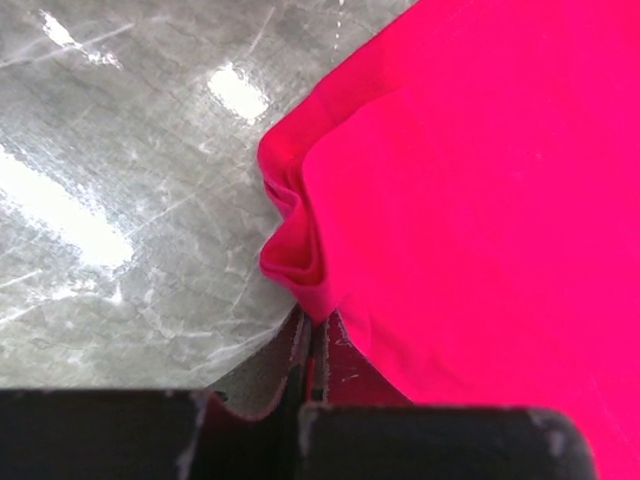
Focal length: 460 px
Query: whether the spot at x=460, y=354 is farther from the viewer than the spot at x=44, y=373
Return JSON.
Result: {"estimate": true}
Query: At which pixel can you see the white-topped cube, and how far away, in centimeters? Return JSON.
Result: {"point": null, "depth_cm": null}
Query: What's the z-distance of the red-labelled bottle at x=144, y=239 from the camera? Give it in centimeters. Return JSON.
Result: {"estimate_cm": null}
Query: How far is the spot at x=295, y=244 from the cloth at x=517, y=173? Give it in centimeters. Return JSON.
Result: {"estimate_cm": 11.2}
